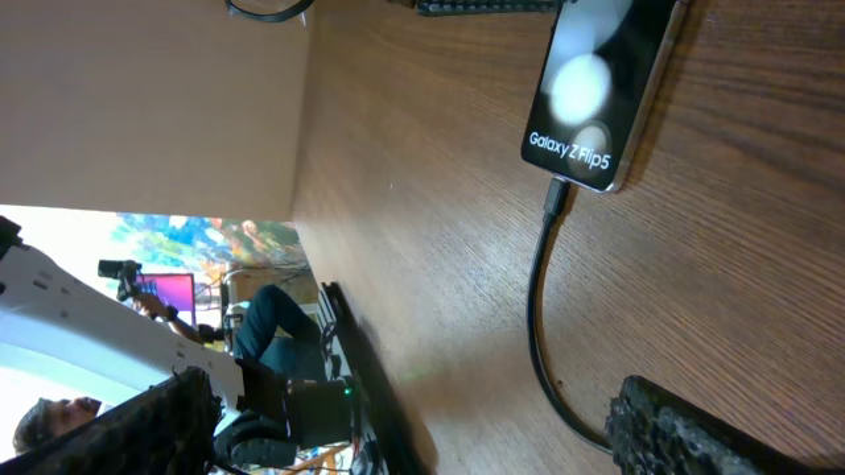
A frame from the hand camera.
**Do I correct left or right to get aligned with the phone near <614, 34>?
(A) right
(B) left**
A

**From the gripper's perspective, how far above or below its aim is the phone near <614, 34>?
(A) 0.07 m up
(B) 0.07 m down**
A

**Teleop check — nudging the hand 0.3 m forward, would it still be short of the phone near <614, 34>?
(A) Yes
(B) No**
B

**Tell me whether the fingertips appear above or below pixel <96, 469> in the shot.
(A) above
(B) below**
A

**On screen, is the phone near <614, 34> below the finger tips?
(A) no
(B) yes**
A

